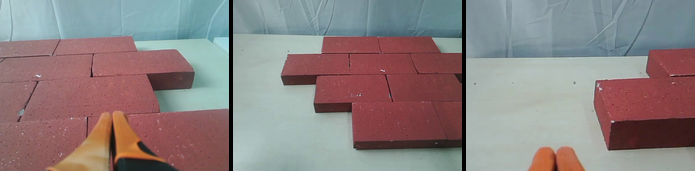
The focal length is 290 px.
1. to reach the brick seen at (659,112) do the jaws go right? Write 1 for yes and 0 for no.
1
2. How far ahead, along the approach direction, is the brick seen at (659,112) from the gripper fingers?
Roughly 26.2 centimetres.
